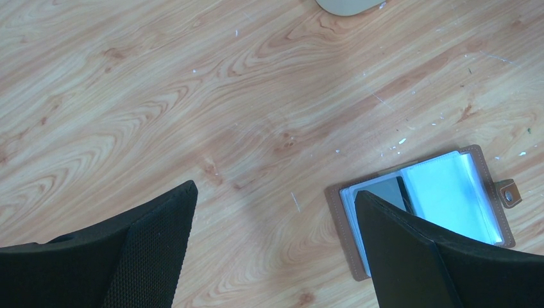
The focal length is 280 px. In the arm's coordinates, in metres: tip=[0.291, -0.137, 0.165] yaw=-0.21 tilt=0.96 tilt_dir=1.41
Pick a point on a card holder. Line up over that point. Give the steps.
Card holder: pixel (501, 190)
Spot straight below the gripper: (286, 185)
Gap right in the image: about 0.201 m
Gap up in the image: about 0.000 m
Image right, in the arm's axes = (cos(yaw), sin(yaw)) = (cos(-0.21), sin(-0.21)) = (0.978, -0.208)
Image up, in the arm's axes = (-sin(yaw), cos(yaw)) = (0.208, 0.978)
Move = gap right * image right + gap up * image up = 0.201 * (0.978, -0.208) + 0.000 * (0.208, 0.978) = (0.197, -0.042) m
Goal = tip + move = (0.291, -0.137) + (0.197, -0.042) = (0.488, -0.179) m
Length of the move = sqrt(0.197^2 + (-0.042)^2) = 0.201 m
Already lined up (within 0.02 m)? 0.201 >= 0.02, so no
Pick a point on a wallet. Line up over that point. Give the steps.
Wallet: pixel (408, 176)
Spot straight below the gripper: (286, 185)
Gap right in the image: about 0.127 m
Gap up in the image: about 0.013 m
Image right, in the arm's axes = (cos(yaw), sin(yaw)) = (cos(-0.21), sin(-0.21)) = (0.978, -0.208)
Image up, in the arm's axes = (-sin(yaw), cos(yaw)) = (0.208, 0.978)
Move = gap right * image right + gap up * image up = 0.127 * (0.978, -0.208) + 0.013 * (0.208, 0.978) = (0.127, -0.014) m
Goal = tip + move = (0.291, -0.137) + (0.127, -0.014) = (0.418, -0.151) m
Length of the move = sqrt(0.127^2 + (-0.014)^2) = 0.128 m
Already lined up (within 0.02 m)? 0.128 >= 0.02, so no
